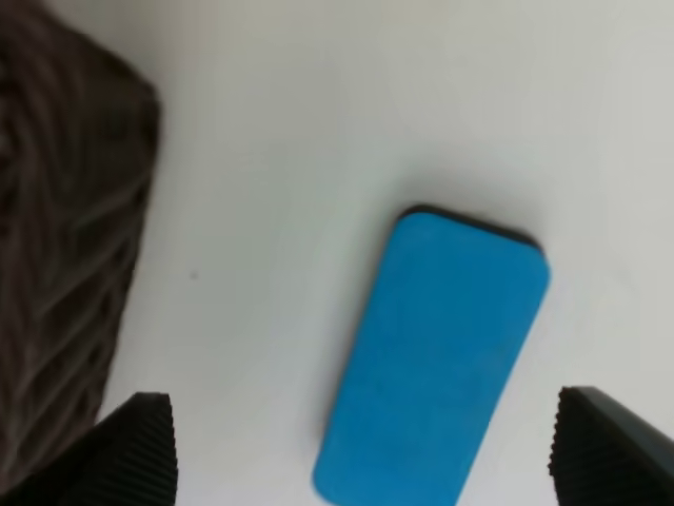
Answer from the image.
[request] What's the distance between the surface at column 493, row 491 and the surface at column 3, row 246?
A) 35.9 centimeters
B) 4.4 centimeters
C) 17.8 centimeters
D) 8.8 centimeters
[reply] C)
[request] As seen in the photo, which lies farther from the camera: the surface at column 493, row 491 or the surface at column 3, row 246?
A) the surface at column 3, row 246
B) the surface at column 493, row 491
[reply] B)
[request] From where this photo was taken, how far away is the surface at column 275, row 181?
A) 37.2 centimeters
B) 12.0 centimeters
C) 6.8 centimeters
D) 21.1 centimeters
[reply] D)
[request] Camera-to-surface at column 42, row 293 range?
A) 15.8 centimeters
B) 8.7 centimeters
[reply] A)
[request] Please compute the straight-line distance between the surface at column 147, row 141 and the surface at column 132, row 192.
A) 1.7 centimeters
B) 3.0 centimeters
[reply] A)
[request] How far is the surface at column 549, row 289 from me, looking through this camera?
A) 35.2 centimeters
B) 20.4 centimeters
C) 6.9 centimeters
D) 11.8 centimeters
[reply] B)
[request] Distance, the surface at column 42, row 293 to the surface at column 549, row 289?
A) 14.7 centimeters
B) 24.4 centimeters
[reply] A)
